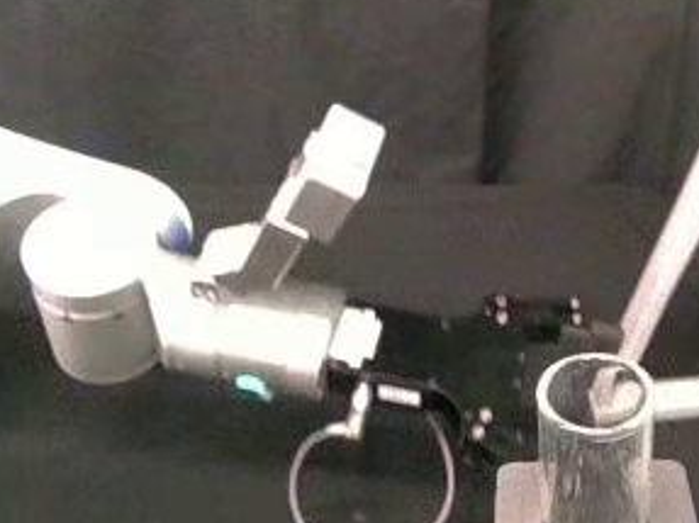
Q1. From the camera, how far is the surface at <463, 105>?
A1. About 91.1 centimetres from the camera.

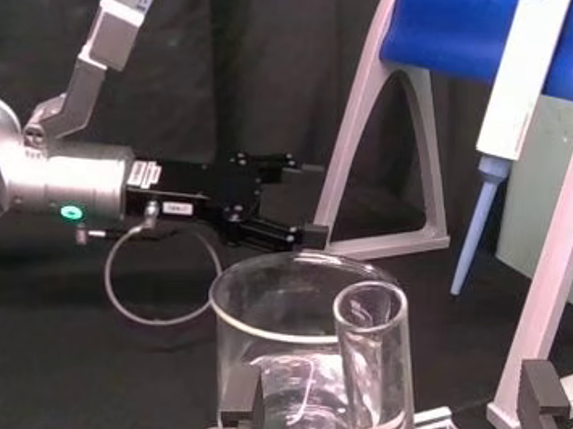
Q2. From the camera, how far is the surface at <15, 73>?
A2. About 85.0 centimetres from the camera.

